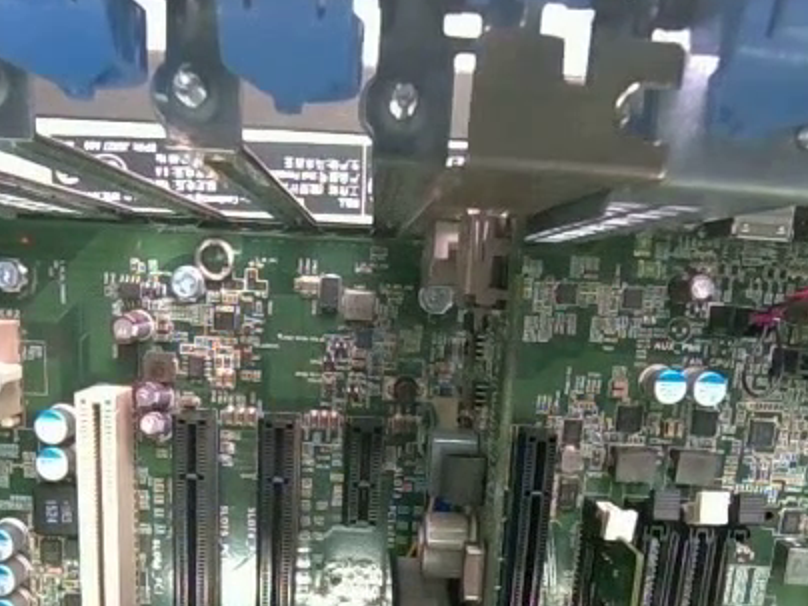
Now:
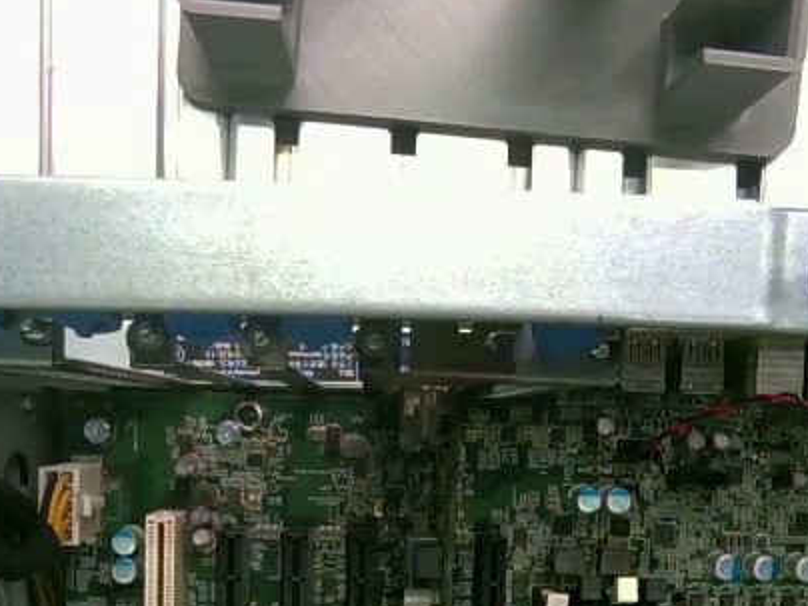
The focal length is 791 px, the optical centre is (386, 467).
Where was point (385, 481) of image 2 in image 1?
[398, 352]
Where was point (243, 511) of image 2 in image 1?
[209, 388]
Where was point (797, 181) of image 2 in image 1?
out of view
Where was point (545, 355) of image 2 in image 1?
[720, 132]
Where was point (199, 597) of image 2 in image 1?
[153, 498]
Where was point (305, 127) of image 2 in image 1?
out of view
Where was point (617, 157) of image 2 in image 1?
out of view
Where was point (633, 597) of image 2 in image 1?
[720, 517]
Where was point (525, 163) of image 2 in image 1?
out of view
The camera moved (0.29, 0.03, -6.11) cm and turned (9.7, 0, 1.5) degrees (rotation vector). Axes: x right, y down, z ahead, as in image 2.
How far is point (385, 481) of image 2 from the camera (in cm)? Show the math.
In image 1: (398, 352)
Lens distortion: small
Without the rotation = (398, 352) rotated by (-9.7, 0, -1.5) degrees = (397, 486)
Parallax in x = 397 - 385 = 12 px
Pixels from centre = 397 - 386 = 11 px
Depth = (focal length * move right - pixels from centre * move ahead) / parallax = (791 * 0.29 - 11 * (-6.11)) / 12 = (229.39 - (-67.21)) / 12 = 296.6 / 12 = 24.7 cm
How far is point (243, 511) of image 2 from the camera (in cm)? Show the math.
In image 1: (209, 388)
Lens distortion: small
Without the rotation = (209, 388) rotated by (-9.7, 0, -1.5) degrees = (209, 527)
Parallax in x = 209 - 243 = -34 px
Pixels from centre = 209 - 386 = -177 px
Depth = (focal length * move right - pixels from centre * move ahead) / parallax = (791 * 0.29 - (-177) * (-6.11)) / (-34) = (229.39 - 1081.47) / (-34) = -852.08 / (-34) = 25.1 cm
